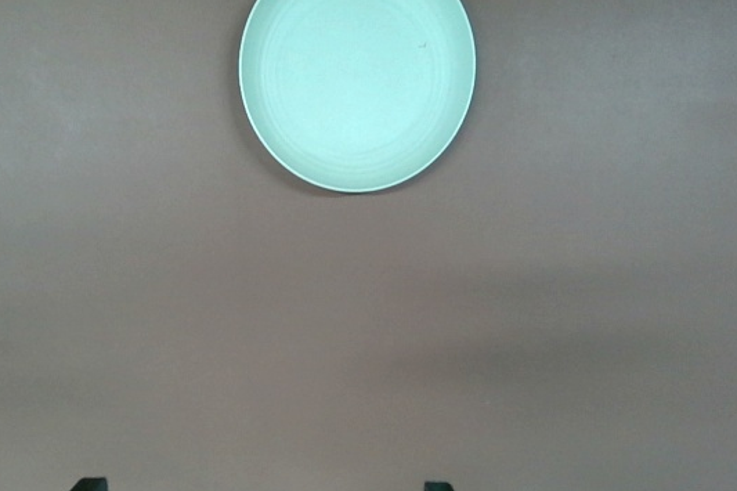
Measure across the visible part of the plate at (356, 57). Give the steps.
Physical span ≈ 23.0 cm
Edges: (239, 78), (474, 78)
Span in pixels = 474 - 239 = 235 px
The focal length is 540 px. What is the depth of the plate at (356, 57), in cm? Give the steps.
Distance from the camera = focal length · physical span / span in pixels = 540 · 23.0 / 235 = 52.9 cm
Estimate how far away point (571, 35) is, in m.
0.524
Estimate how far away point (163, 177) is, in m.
0.555
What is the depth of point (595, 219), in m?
0.568
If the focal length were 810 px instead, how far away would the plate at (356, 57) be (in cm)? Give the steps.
Distance from the camera = focal length · physical span / span in pixels = 810 · 23.0 / 235 = 79.3 cm
